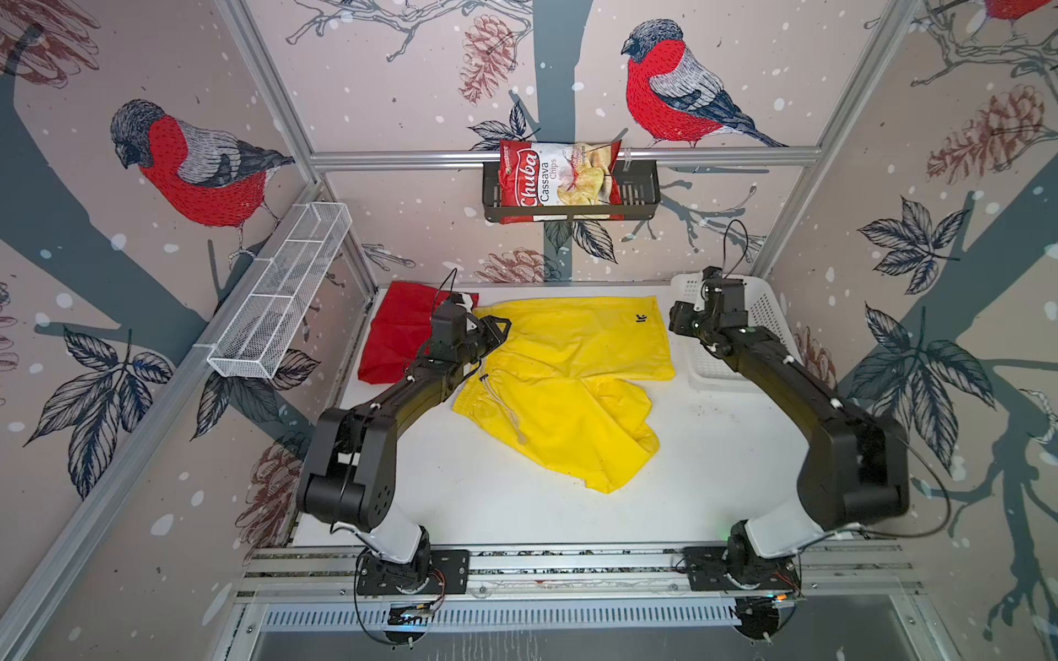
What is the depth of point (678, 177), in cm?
104.0
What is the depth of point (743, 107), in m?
0.907
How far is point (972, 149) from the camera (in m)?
0.626
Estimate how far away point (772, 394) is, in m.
0.572
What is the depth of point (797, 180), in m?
1.022
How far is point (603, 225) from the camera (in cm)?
115.4
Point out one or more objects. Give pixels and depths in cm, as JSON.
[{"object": "red cassava chips bag", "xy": [533, 174], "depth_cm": 91.0}, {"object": "horizontal aluminium frame bar", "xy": [711, 158], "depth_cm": 96.7}]
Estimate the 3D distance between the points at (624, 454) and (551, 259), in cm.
62.5
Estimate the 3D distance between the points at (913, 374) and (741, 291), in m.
0.374
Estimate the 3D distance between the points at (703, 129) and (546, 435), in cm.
80.5
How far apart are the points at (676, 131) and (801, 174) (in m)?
0.349
